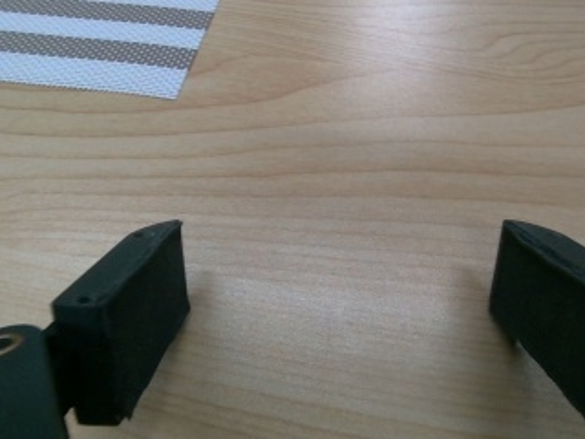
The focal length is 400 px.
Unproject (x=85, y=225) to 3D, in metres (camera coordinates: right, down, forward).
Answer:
(-0.060, 0.002, 0.116)

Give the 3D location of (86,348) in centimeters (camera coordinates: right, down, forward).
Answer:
(-3.1, 2.0, 6.2)

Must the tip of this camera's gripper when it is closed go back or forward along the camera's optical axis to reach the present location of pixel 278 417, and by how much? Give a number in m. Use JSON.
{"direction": "back", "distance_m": 0.022}

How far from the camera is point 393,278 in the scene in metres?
0.105

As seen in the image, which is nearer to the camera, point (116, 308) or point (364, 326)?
point (116, 308)

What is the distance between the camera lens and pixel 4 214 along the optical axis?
0.119 m

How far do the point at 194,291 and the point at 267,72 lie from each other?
0.273ft

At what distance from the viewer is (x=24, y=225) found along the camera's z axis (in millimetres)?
117

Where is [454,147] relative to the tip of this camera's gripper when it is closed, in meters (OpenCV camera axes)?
(0.039, -0.029, 0.013)

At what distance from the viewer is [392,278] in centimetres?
10.5

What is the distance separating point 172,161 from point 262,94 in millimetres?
39

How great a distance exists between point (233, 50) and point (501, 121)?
9.9cm

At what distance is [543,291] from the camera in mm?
70

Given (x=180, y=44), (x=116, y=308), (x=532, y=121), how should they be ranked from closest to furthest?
(x=116, y=308) < (x=532, y=121) < (x=180, y=44)

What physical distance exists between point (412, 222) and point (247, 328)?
0.054m

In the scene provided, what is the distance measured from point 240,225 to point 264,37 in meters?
0.081

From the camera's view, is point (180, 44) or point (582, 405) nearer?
point (582, 405)

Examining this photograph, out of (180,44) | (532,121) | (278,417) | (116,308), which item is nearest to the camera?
(116,308)

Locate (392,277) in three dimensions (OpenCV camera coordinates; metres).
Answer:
(0.027, 0.015, 0.105)

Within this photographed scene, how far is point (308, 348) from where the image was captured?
0.097 meters

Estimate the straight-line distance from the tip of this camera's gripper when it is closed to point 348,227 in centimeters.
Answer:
0.5

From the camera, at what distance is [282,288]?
0.345ft

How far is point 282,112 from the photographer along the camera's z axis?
134mm

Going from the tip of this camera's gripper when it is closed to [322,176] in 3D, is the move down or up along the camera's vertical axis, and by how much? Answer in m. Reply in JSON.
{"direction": "up", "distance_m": 0.020}

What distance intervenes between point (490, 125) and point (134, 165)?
0.116 meters

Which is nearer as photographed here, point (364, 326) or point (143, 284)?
point (143, 284)

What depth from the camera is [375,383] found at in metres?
0.093
